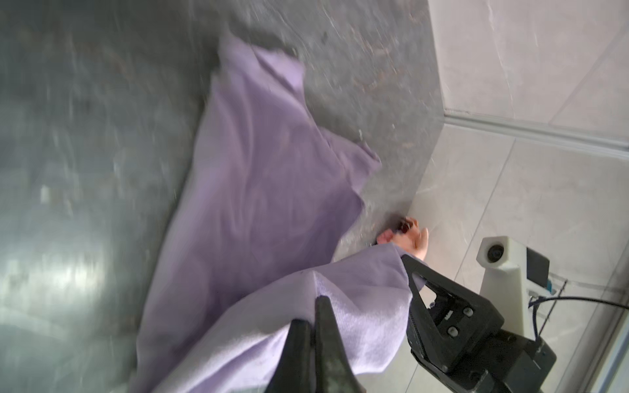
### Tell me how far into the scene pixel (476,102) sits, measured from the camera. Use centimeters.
About 59.7 cm

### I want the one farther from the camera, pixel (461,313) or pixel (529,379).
Pixel (461,313)

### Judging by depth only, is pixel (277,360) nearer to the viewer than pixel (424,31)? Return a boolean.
True

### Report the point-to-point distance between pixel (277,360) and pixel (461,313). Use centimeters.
About 14.7 cm

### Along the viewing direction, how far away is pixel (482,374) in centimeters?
About 14.6 cm

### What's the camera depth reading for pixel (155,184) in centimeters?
About 13.3 cm

